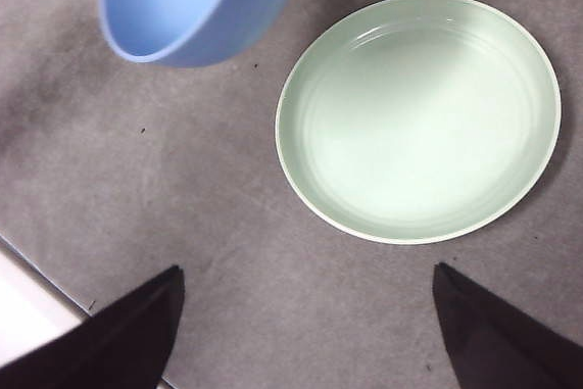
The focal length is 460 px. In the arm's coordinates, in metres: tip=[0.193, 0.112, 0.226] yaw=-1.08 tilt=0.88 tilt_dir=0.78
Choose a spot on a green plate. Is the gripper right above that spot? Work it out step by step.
Green plate: pixel (417, 122)
Going straight down, the gripper lands at: (413, 350)
Error right in the picture ≈ 0.021 m
Error up in the picture ≈ 0.162 m
Picture right, in the arm's axes = (cos(yaw), sin(yaw)) = (cos(-1.08), sin(-1.08)) = (0.471, -0.882)
Picture up, in the arm's axes = (-sin(yaw), cos(yaw)) = (0.882, 0.471)
Move = error right × picture right + error up × picture up = 0.021 × (0.471, -0.882) + 0.162 × (0.882, 0.471) = (0.153, 0.058) m
Goal = tip + move = (0.193, 0.112) + (0.153, 0.058) = (0.346, 0.170) m
Distance to move = √(0.153² + 0.058²) = 0.164 m
Lined up (within 0.02 m)? 0.164 ≥ 0.02, so no
